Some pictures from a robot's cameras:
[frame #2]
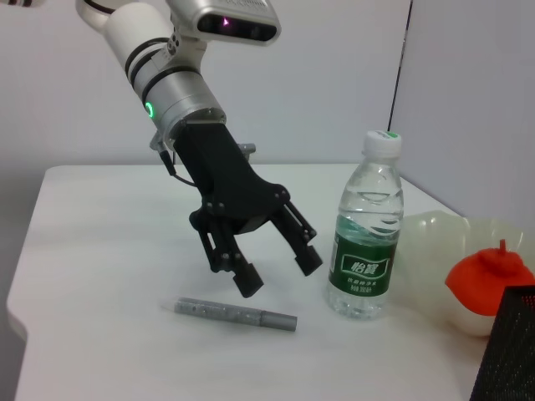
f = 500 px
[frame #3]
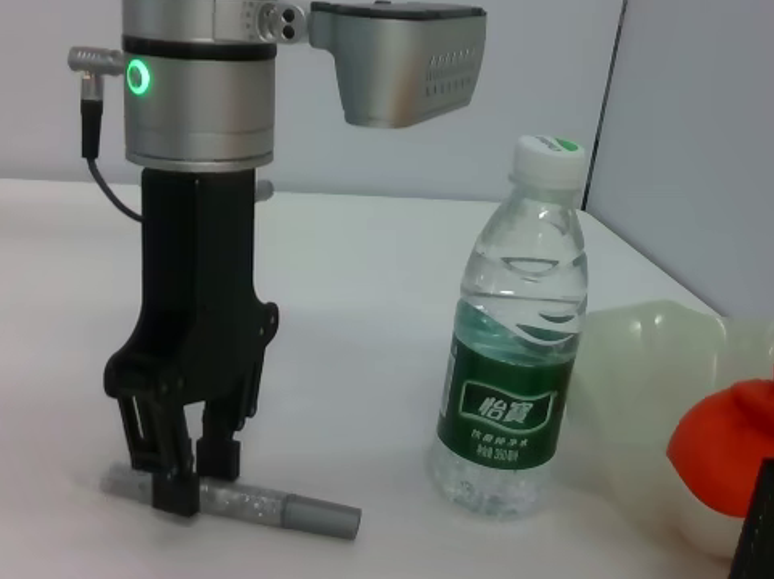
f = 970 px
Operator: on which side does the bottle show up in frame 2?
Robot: right
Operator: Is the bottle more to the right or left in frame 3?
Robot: right
